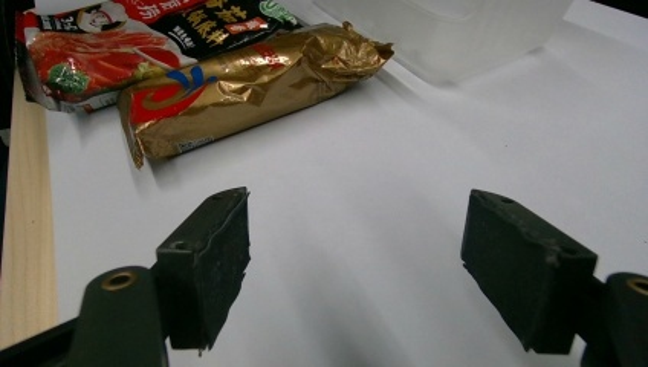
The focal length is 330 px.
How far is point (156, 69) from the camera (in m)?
0.24
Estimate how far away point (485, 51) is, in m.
0.24
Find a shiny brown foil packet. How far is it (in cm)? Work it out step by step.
Pixel: (187, 107)
Endpoints: (243, 49), (268, 120)
Span in pixels = √((268 − 243)² + (120 − 49)²) = 75 px
Real span ≈ 4.8 cm
Distance = focal length × real span ÷ span in pixels = 330 × 4.8 ÷ 75 = 21.1 cm
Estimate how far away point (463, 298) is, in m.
0.15
